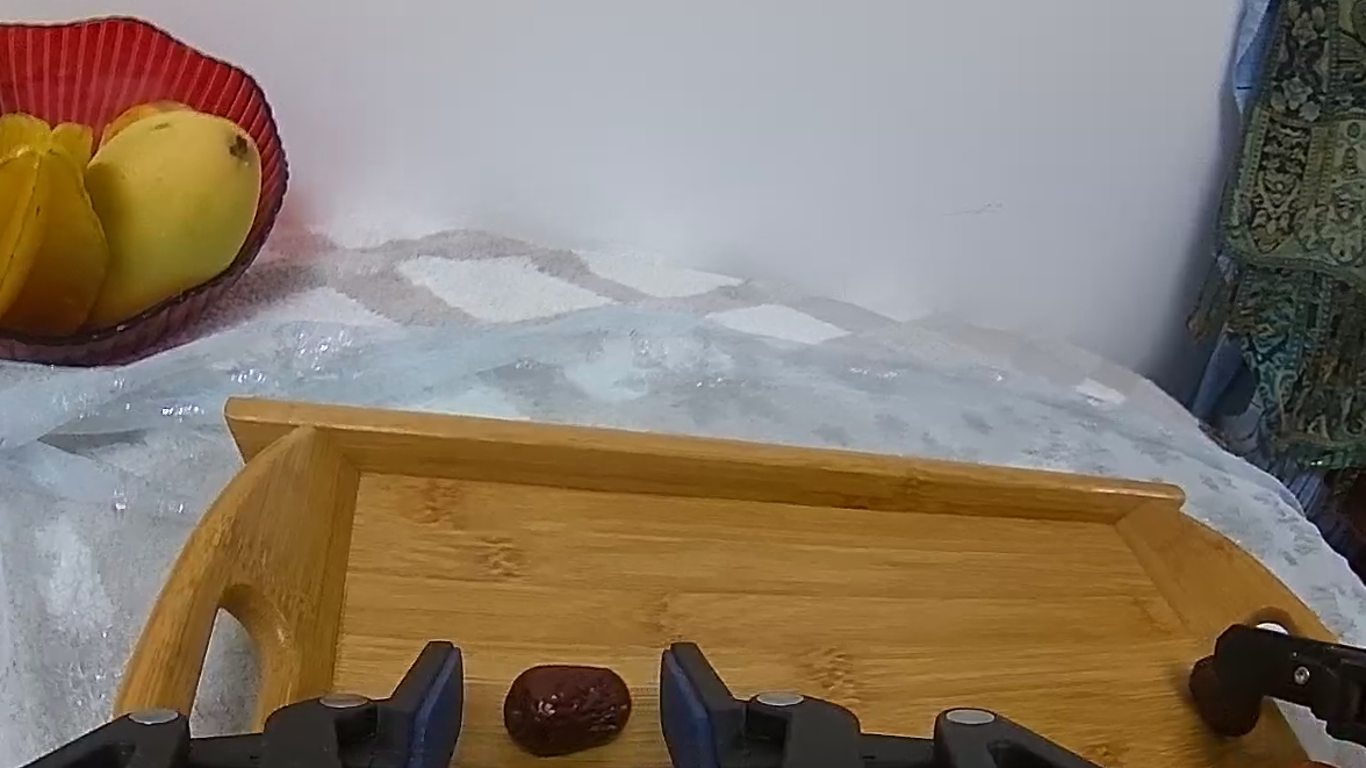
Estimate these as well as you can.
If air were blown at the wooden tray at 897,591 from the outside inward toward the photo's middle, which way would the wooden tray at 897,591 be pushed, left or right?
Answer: left
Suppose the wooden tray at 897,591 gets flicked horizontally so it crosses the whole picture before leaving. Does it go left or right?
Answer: left
